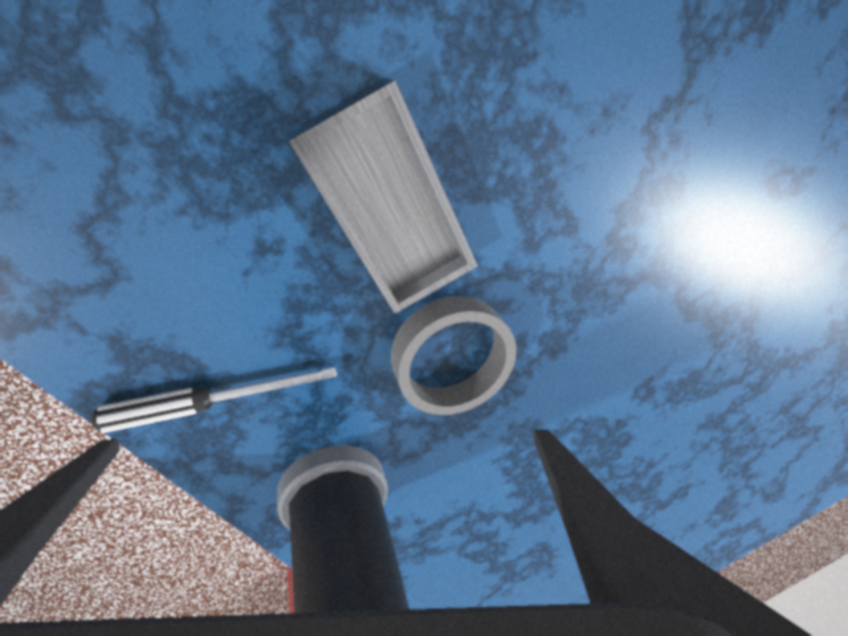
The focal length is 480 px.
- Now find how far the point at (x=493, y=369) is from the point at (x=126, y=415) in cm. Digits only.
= 26
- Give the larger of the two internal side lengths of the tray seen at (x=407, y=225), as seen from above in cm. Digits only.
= 11
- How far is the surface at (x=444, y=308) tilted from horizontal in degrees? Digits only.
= 90
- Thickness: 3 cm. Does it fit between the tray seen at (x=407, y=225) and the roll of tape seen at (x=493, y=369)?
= No.
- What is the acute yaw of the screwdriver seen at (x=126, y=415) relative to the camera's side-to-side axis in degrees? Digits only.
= 2
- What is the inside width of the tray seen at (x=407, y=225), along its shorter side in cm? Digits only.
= 5
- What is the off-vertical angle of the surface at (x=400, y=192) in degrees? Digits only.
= 90
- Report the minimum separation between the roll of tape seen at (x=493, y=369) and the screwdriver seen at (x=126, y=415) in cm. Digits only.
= 4
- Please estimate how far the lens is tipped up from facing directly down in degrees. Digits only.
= 34
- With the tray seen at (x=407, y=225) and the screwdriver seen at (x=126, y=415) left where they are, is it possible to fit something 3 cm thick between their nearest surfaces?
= Yes.
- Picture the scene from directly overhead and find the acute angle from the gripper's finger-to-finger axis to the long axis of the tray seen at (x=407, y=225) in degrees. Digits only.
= 65
